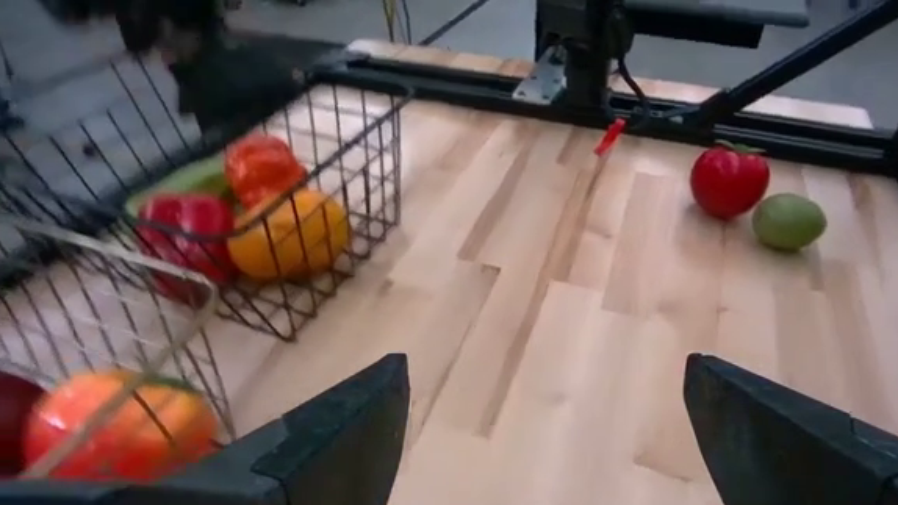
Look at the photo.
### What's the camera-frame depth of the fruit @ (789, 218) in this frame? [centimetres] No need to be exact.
43cm

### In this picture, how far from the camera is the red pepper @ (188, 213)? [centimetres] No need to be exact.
38cm

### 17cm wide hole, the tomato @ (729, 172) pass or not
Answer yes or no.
Yes

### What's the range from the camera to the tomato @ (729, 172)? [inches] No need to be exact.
18in

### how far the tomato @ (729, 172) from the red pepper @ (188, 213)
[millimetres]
452mm

